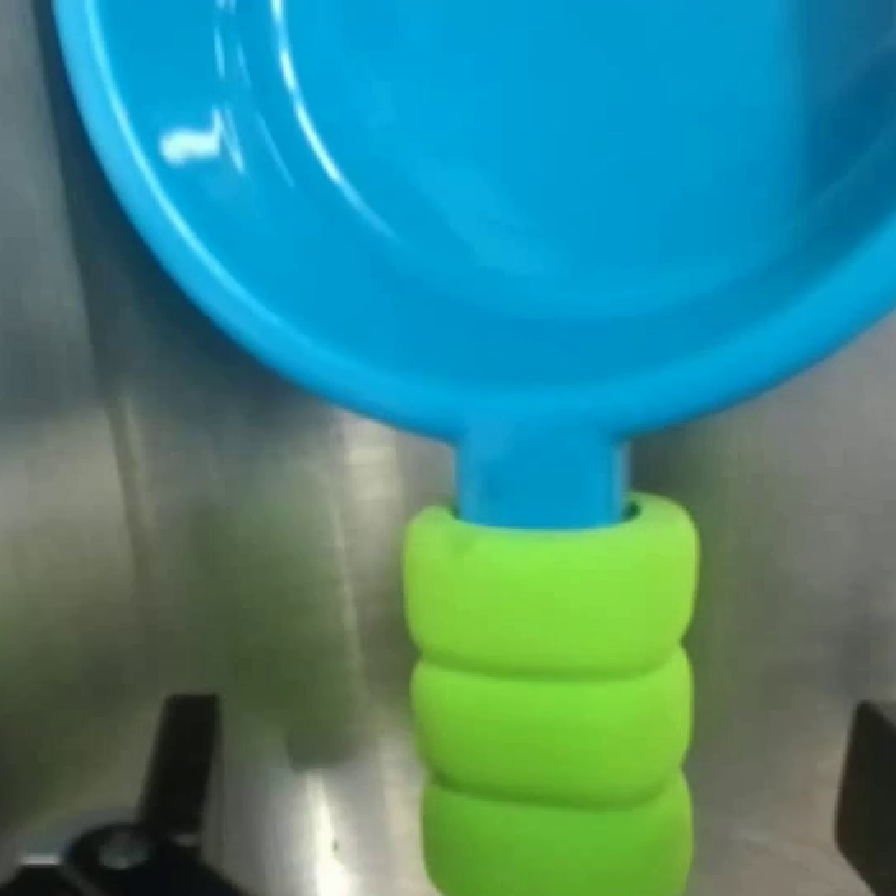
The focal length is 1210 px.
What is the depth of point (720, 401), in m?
0.133
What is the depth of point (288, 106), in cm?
17.5
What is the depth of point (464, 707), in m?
0.148
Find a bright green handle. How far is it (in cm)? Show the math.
Position in the image: (548, 610)
Edge pixels: (415, 714), (691, 714)
Span in pixels = 691 - 415 = 276 px
True span: about 3.4 cm
Depth = focal length * true span / span in pixels = 1210 * 3.4 / 276 = 14.9 cm
